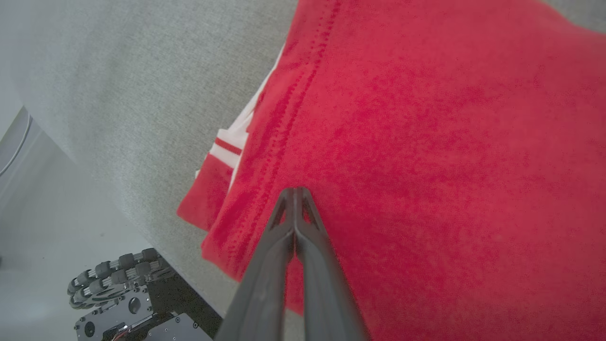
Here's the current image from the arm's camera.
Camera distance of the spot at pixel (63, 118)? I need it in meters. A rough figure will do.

0.21 metres.

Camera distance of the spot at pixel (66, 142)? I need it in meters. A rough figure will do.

0.21 metres.

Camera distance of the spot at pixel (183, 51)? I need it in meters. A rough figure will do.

0.16 metres.

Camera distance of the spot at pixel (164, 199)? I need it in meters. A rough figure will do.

0.16 metres.

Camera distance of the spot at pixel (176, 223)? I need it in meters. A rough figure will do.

0.15 metres.

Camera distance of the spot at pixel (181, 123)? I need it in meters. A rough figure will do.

0.16 metres.

